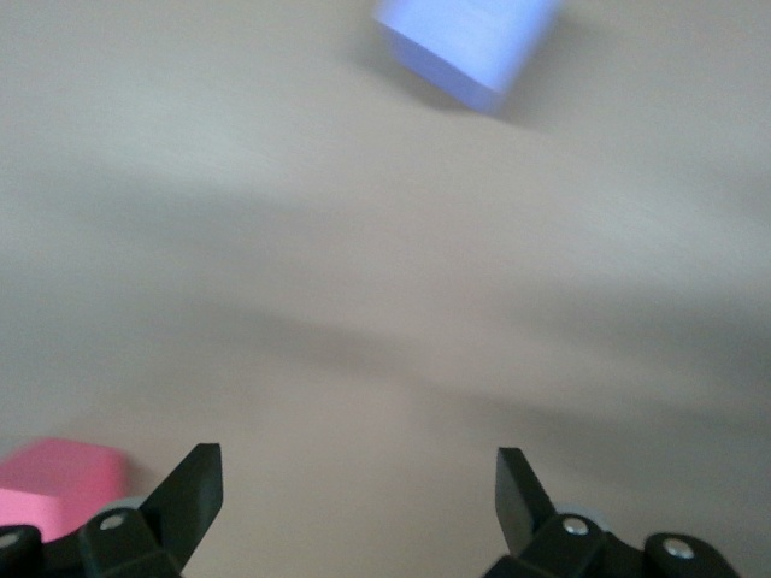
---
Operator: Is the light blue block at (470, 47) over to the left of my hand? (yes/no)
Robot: No
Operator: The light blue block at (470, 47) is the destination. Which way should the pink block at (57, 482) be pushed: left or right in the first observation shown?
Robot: right
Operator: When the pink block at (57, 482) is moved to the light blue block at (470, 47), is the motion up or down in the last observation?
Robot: up
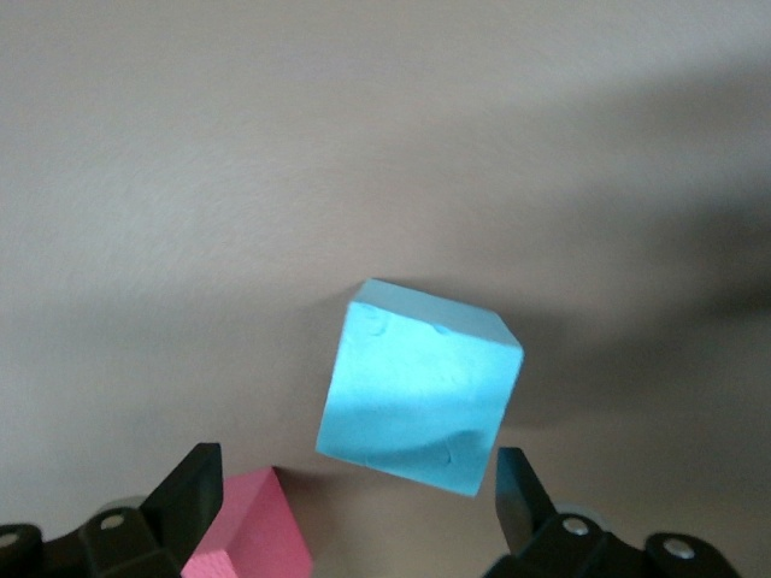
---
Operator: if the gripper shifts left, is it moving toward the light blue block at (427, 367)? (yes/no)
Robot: No
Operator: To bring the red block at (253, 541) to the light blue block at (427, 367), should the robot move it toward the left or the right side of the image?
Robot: right
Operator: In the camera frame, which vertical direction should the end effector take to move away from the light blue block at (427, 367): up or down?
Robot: down
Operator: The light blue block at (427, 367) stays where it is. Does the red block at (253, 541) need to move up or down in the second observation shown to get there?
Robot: up
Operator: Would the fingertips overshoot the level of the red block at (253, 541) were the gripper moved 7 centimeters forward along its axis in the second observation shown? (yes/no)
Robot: Yes
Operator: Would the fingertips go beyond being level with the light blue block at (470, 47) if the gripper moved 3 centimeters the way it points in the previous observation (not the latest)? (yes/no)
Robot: No
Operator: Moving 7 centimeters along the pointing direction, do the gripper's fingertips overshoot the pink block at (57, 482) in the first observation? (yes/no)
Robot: No
